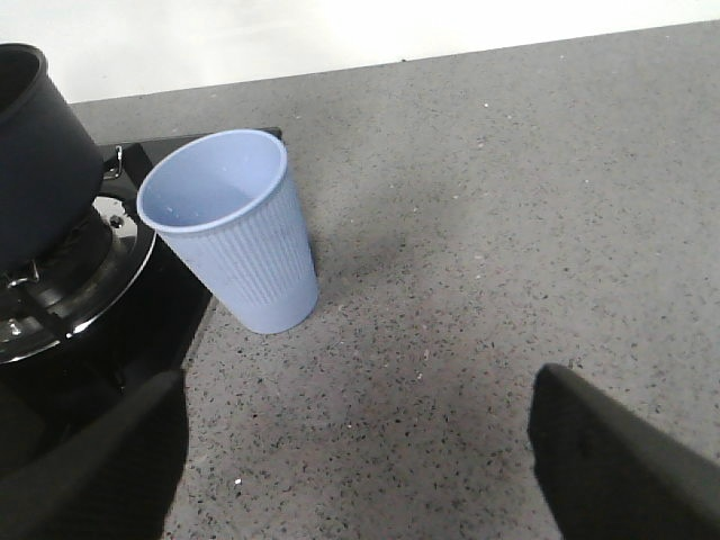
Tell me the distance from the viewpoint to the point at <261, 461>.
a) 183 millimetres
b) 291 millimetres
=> b
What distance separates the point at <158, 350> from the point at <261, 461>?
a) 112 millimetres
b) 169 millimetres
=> a
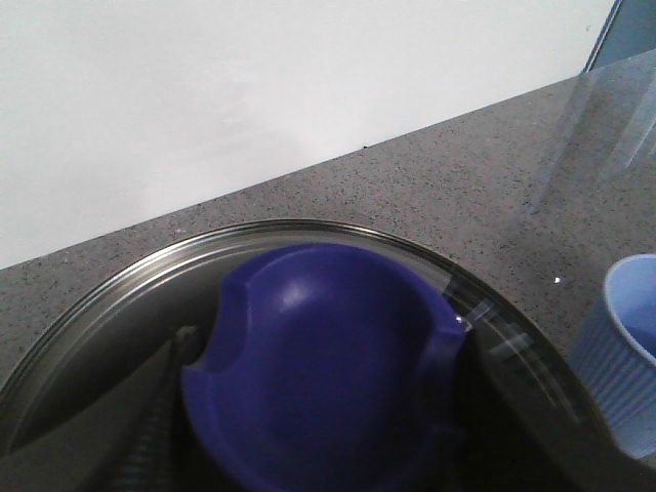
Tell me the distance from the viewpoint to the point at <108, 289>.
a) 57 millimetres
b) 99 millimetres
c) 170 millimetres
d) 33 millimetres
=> c
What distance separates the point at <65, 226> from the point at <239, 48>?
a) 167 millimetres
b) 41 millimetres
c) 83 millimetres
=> a
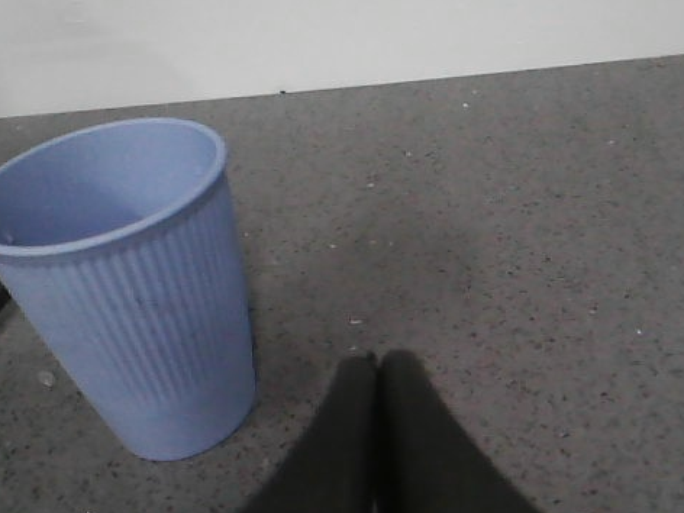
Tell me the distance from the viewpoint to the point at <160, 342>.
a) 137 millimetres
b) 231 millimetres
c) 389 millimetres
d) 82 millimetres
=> b
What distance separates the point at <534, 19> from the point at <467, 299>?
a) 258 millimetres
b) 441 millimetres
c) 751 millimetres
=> a
